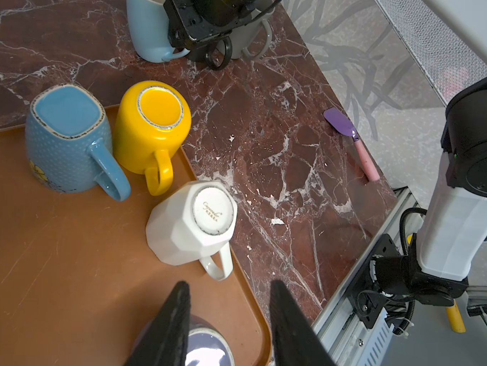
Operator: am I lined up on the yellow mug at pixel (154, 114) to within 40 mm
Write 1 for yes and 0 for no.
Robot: 0
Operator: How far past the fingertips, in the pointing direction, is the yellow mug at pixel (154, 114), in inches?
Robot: About 7.5 in, forward only.
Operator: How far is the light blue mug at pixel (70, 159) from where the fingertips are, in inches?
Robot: Around 7.9 in to the light blue mug at pixel (70, 159).
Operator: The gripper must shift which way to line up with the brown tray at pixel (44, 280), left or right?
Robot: The answer is left.
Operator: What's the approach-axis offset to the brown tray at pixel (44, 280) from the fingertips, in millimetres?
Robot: About 106 mm.
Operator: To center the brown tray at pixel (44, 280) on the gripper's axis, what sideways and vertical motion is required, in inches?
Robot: To line the gripper up with the brown tray at pixel (44, 280) in its own frame, it should move 7.3 in to the left and 5.0 in down.
